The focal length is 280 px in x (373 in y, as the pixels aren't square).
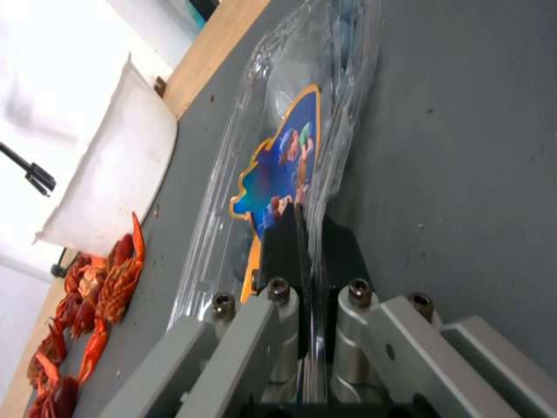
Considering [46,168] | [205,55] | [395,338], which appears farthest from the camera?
[46,168]

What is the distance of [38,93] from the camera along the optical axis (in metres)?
0.629

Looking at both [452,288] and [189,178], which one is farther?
[189,178]

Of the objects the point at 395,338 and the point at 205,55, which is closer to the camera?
the point at 395,338

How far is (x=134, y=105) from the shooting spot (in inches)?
13.13

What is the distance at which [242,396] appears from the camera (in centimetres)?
6.2

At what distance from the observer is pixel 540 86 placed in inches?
3.87

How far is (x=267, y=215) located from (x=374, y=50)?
9.7cm

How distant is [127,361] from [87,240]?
148 mm

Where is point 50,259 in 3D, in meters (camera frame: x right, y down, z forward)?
(-0.822, 0.128, 1.001)

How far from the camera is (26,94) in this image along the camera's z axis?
630mm

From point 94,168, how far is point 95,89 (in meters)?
0.383

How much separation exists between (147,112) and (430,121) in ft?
1.079

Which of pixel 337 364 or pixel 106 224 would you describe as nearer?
pixel 337 364

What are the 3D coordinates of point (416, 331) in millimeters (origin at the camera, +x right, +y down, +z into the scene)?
(34, 22, 68)

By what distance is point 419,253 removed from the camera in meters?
0.107

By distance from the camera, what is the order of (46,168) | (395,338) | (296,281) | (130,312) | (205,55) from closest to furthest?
(395,338)
(296,281)
(130,312)
(205,55)
(46,168)

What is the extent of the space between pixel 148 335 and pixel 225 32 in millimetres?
336

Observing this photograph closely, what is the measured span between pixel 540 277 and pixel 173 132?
15.23 inches

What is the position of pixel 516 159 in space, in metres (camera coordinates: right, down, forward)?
(0.082, -0.014, 0.095)

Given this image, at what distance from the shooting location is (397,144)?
0.133 meters

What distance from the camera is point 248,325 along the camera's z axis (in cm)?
7.3

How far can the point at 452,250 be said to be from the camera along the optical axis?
0.326ft
